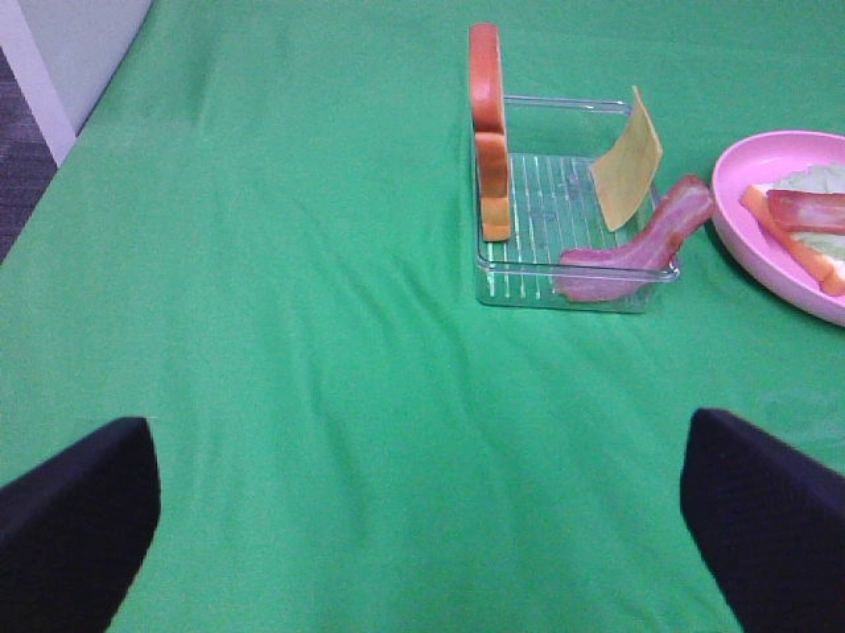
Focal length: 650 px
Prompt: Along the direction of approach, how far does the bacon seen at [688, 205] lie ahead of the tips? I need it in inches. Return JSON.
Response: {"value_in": 12.4}

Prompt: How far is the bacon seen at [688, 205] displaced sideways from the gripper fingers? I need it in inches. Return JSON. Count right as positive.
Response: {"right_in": 7.1}

